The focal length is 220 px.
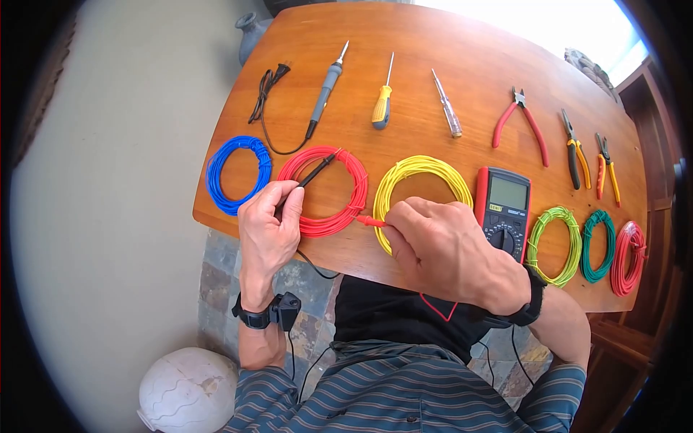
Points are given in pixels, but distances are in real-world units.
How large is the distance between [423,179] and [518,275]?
0.182 meters

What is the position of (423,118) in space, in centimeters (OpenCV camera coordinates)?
(11.2, -14.7, 30.1)

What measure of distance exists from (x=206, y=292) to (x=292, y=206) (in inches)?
52.90

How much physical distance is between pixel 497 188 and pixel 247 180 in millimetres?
390

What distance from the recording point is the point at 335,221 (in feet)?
0.980

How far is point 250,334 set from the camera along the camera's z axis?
27.6cm

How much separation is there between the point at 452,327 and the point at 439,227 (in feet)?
1.237

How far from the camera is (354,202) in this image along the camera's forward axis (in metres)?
0.293

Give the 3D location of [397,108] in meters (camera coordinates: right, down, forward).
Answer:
(0.073, -0.164, 0.308)

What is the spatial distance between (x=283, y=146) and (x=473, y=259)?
312 millimetres

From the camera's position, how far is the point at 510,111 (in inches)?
10.33

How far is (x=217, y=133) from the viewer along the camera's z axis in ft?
1.226

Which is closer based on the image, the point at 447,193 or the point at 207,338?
the point at 447,193

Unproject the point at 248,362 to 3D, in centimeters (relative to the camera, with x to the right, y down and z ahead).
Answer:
(-16.5, 23.9, 27.2)

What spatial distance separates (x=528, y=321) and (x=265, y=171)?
405mm

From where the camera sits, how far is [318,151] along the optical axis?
12.11 inches

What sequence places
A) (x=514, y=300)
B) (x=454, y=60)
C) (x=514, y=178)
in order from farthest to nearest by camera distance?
(x=454, y=60) > (x=514, y=178) > (x=514, y=300)

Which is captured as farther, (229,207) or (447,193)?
(229,207)

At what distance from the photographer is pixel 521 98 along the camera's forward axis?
10.16 inches

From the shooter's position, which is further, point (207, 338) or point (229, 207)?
point (207, 338)

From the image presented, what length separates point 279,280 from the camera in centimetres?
108.2

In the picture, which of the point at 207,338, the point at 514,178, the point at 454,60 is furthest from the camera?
the point at 207,338

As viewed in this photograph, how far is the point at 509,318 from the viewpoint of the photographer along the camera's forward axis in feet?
0.529
